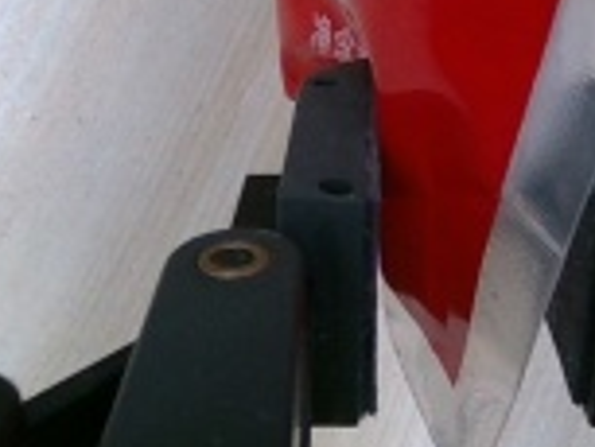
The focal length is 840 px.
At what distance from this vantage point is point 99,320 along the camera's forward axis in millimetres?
186

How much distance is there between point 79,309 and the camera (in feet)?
0.61

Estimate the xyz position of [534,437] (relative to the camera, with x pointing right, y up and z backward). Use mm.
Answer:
(52, -46, -183)

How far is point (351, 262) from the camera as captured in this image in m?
0.08

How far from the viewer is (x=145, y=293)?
0.19m

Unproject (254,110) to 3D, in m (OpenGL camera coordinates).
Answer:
(-0.009, 0.026, -0.196)

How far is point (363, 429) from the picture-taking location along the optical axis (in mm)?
182

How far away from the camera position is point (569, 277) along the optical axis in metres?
0.08

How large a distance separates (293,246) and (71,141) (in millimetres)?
125

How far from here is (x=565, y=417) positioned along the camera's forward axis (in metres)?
0.18

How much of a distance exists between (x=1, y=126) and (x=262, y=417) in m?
0.15

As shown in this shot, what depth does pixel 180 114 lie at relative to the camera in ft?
0.64

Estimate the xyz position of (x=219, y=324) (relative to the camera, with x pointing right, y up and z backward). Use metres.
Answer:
(-0.006, -0.008, -0.070)

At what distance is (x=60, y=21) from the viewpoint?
199mm

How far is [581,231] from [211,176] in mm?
122
